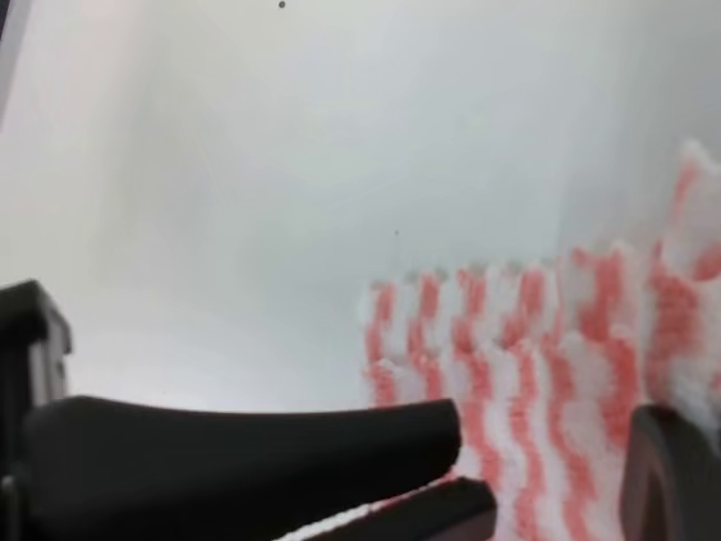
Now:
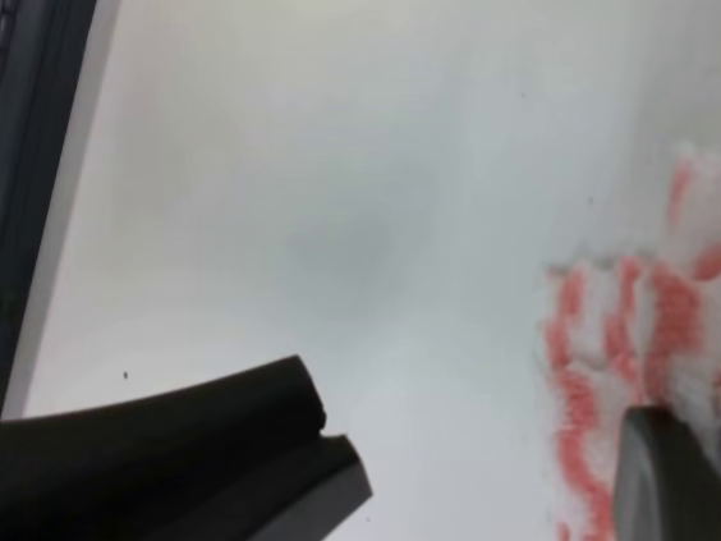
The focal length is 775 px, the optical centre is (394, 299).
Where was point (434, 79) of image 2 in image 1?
[281, 126]
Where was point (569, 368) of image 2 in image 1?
[379, 364]
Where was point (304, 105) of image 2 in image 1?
[178, 144]
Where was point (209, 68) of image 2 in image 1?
[97, 109]
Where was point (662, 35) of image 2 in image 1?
[448, 96]
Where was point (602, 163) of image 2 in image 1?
[406, 197]
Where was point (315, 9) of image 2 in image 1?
[187, 62]
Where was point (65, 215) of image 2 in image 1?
out of view
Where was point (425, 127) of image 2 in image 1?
[274, 165]
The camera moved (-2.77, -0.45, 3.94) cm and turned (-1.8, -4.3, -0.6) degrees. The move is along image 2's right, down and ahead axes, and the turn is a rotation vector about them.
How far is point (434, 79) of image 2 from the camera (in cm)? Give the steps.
Match in image 1: (281, 126)
Lens distortion: small
Without the rotation = (281, 126) rotated by (1.8, 4.3, 0.6) degrees = (341, 101)
Shift in x = 341 − 434 = -93 px
Pixels from centre = 341 − 394 = -53 px
Depth = (focal length × move right − pixels from centre × move ahead) ÷ shift = (775 × (-2.77) − (-53) × 3.94) ÷ (-93) = (-2146.75 − (-208.82)) ÷ (-93) = -1937.93 ÷ (-93) = 20.8 cm
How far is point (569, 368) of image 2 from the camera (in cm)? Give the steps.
Match in image 1: (379, 364)
Lens distortion: small
Without the rotation = (379, 364) rotated by (1.8, 4.3, 0.6) degrees = (437, 340)
Shift in x = 437 − 569 = -132 px
Pixels from centre = 437 − 394 = 43 px
Depth = (focal length × move right − pixels from centre × move ahead) ÷ shift = (775 × (-2.77) − 43 × 3.94) ÷ (-132) = (-2146.75 − 169.42) ÷ (-132) = -2316.17 ÷ (-132) = 17.5 cm
